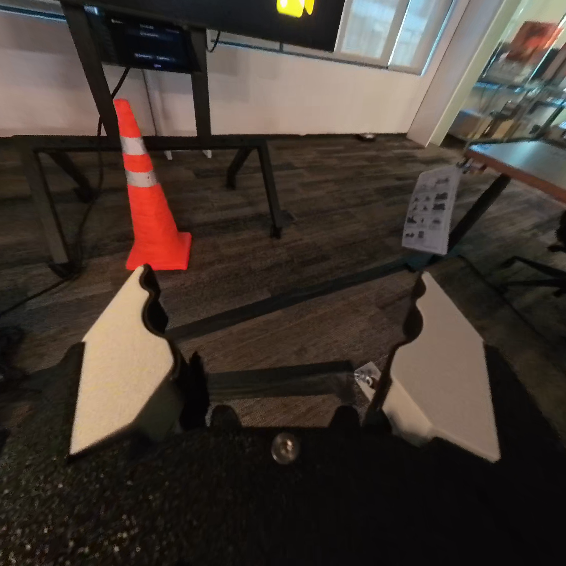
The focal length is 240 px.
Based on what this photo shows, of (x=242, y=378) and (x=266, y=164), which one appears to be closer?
(x=242, y=378)

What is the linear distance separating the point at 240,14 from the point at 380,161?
2.401 meters

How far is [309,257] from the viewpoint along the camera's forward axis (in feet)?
4.911

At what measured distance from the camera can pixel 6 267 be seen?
1.120 m

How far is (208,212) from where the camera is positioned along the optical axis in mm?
1655

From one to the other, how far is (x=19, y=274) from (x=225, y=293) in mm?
944

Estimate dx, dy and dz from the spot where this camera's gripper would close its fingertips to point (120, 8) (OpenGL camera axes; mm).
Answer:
(-540, 894, -636)

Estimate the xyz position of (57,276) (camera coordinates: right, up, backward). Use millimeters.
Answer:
(-1073, 33, -1129)

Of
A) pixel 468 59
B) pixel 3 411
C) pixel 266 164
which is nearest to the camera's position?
pixel 3 411

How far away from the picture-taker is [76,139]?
3.426 ft

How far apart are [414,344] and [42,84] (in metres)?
2.832

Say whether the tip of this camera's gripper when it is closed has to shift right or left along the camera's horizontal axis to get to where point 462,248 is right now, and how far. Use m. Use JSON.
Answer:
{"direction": "right", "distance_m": 1.362}

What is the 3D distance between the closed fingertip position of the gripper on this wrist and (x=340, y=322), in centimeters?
109.9

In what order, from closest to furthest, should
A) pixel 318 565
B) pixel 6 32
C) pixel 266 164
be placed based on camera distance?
pixel 318 565 → pixel 266 164 → pixel 6 32

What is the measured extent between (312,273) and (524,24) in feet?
15.652

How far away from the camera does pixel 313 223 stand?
176.4 cm

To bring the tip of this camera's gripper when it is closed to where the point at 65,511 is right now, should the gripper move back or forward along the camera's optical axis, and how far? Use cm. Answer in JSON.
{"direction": "back", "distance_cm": 10.8}

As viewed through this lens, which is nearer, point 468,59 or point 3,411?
point 3,411

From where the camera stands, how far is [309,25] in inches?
41.62

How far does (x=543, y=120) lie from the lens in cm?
423.3

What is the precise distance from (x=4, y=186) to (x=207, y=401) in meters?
1.939

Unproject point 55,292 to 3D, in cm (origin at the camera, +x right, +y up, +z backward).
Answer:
(-102.4, -4.2, -106.9)

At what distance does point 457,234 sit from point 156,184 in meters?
1.677

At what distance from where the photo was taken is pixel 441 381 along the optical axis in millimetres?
67

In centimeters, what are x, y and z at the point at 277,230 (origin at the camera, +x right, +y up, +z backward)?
(-3.4, 33.0, -148.1)

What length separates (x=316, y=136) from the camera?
309.4 cm

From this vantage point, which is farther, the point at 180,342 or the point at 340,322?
the point at 340,322
